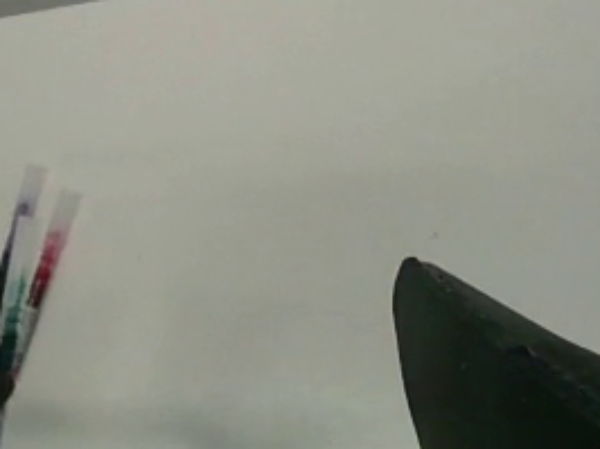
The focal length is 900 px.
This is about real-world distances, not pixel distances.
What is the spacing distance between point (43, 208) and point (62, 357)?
109 mm

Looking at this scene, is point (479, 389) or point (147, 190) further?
point (147, 190)

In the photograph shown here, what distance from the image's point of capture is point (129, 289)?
0.541 metres

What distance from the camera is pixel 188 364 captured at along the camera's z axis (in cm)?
50.8

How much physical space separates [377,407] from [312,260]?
89 millimetres

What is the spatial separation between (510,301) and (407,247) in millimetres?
60

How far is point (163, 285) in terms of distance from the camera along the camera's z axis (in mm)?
534

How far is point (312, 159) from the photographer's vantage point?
52.6 centimetres

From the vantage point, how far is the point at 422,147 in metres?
0.502

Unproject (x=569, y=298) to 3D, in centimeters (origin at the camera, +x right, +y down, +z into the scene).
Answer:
(12.5, 3.4, 44.3)

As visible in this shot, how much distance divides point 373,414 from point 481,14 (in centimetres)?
23.1

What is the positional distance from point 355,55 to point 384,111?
0.046m

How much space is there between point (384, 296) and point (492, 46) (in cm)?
15.3

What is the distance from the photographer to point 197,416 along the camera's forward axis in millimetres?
494

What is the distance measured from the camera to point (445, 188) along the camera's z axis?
48.8 centimetres

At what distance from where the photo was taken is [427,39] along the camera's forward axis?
0.526 meters

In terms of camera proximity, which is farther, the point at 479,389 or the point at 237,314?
the point at 237,314

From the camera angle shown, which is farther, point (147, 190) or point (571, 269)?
point (147, 190)

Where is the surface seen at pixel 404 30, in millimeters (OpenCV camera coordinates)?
(60, -115, 534)

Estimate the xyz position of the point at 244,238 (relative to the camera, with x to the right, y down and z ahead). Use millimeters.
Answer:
(-33, 8, 524)

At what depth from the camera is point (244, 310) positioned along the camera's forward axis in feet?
1.662

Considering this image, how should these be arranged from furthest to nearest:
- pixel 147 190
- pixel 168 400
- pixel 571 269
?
1. pixel 147 190
2. pixel 168 400
3. pixel 571 269

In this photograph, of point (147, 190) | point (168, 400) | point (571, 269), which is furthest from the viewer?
point (147, 190)
